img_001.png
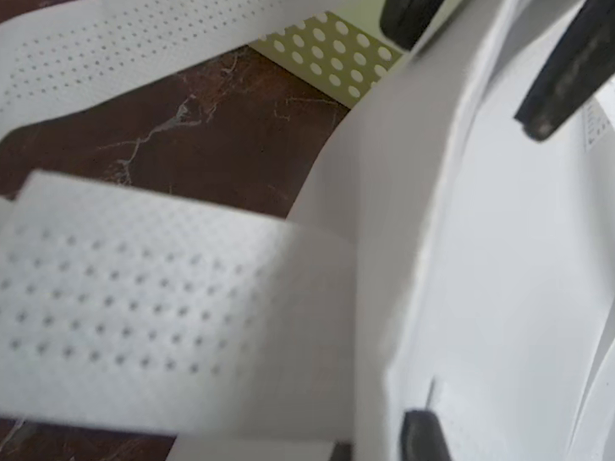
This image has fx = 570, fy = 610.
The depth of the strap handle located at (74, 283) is 0.072 m.
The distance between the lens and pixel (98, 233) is 0.073 m.
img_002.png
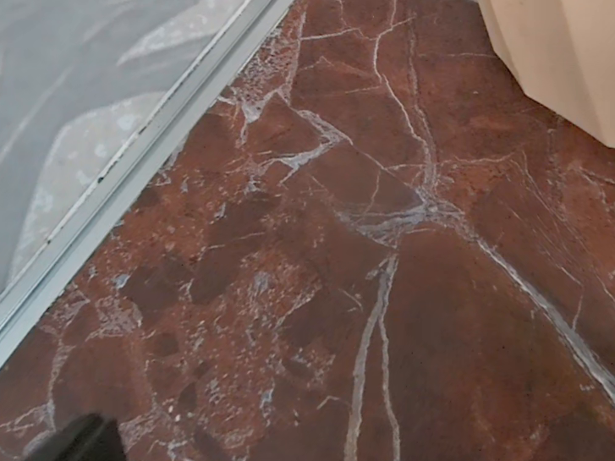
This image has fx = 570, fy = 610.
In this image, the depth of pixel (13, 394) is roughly 0.235 m.
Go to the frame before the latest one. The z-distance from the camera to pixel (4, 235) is 0.073 m.
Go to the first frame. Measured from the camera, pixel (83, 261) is 0.073 m away.
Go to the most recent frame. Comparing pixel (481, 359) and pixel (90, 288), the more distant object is pixel (90, 288).
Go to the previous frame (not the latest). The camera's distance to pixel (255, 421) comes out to 0.076 m.
